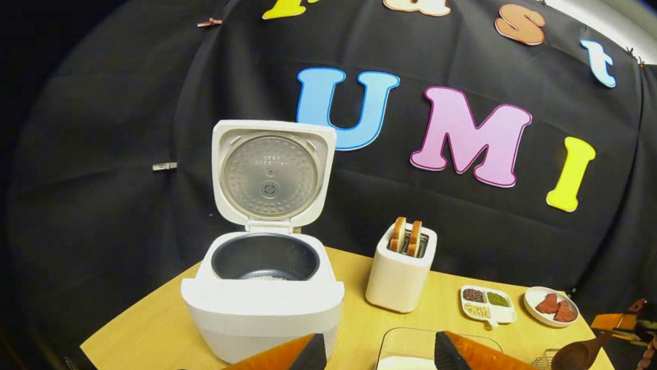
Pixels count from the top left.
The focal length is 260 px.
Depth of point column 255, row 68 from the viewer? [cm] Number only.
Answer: 80.0
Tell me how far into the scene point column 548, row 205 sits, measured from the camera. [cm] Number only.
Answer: 56.9
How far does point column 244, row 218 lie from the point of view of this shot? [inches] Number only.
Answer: 20.4
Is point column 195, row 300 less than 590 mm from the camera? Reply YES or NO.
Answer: YES
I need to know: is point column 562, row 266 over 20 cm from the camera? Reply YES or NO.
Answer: YES
